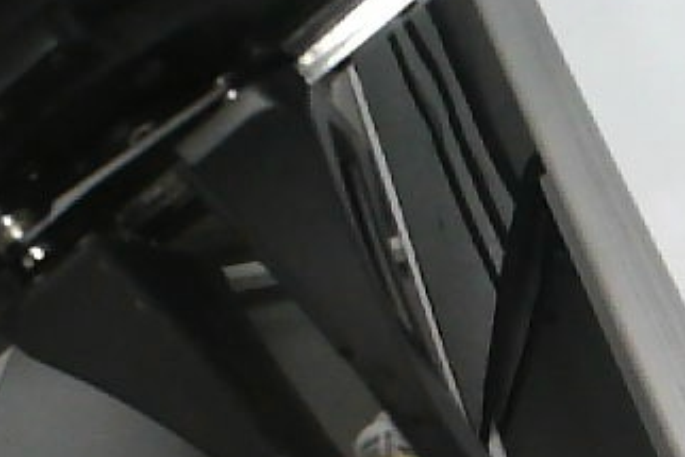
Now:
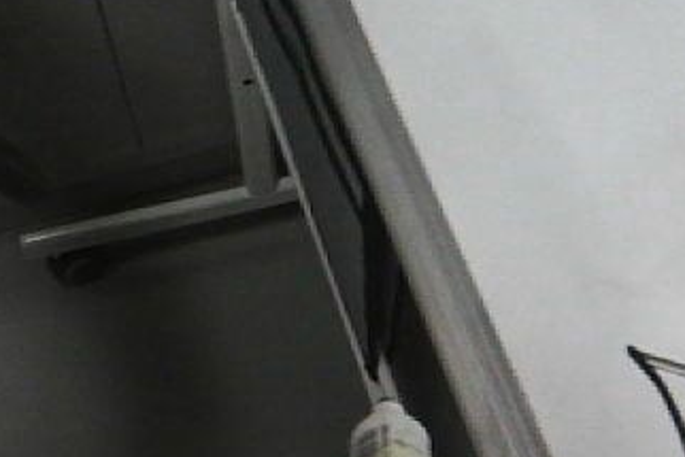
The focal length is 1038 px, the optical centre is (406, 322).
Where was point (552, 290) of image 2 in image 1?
out of view
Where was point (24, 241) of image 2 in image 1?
hidden
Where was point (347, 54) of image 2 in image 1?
[545, 102]
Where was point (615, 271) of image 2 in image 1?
out of view
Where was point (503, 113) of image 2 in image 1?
out of view
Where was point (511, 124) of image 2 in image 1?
out of view
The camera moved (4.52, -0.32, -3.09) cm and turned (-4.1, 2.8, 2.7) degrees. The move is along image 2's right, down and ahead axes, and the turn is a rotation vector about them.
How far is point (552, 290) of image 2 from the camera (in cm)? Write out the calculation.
Match in image 1: out of view, so can't triangulate
Depth by eye ≈ 29.0 cm
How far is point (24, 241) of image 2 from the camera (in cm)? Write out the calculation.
Match in image 1: hidden, so can't triangulate
Depth by eye ≈ 131.3 cm
